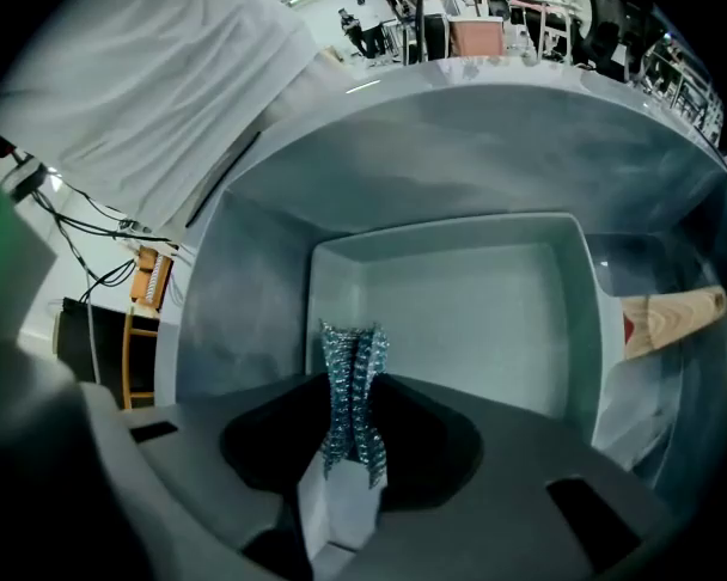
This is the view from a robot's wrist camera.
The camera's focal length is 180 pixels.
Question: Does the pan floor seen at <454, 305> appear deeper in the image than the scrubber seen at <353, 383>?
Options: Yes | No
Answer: Yes

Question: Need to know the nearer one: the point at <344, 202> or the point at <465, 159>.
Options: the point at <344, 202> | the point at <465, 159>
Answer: the point at <465, 159>

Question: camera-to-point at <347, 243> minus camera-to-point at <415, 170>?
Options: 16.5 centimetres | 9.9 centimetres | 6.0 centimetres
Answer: 6.0 centimetres

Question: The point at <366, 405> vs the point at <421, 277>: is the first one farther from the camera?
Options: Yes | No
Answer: No

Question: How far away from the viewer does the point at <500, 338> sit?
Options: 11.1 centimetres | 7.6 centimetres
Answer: 11.1 centimetres

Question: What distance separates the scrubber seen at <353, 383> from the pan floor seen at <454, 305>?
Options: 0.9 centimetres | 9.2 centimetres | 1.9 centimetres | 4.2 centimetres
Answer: 9.2 centimetres

